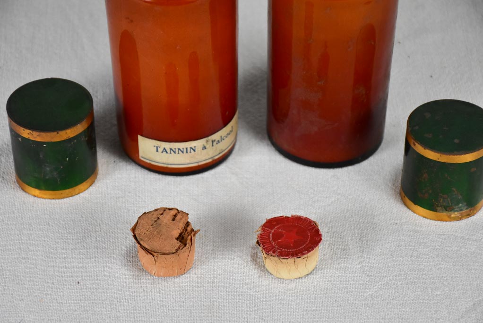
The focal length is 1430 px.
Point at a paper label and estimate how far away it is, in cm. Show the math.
Location: (189, 148)
Opposite edges: (139, 157), (235, 140)
Span in the image = sqrt((235 - 139)^2 + (157 - 140)^2) = 97 px
True span: about 6.8 cm
Depth = focal length * true span / span in the image = 1430 * 6.8 / 97 = 100.2 cm
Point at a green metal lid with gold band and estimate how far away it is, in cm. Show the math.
Location: (53, 138)
Opposite edges: (46, 78), (60, 197)
Span in the image = sqrt((60 - 46)^2 + (197 - 78)^2) = 120 px
True span: about 8.1 cm
Depth = focal length * true span / span in the image = 1430 * 8.1 / 120 = 96.5 cm
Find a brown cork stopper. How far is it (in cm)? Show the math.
Location: (165, 241)
Opposite edges: (156, 209), (174, 275)
Span in the image = sqrt((174 - 156)^2 + (275 - 209)^2) = 68 px
True span: about 4.5 cm
Depth = focal length * true span / span in the image = 1430 * 4.5 / 68 = 94.6 cm
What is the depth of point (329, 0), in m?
0.932
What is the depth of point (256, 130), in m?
1.064
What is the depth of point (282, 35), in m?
0.970
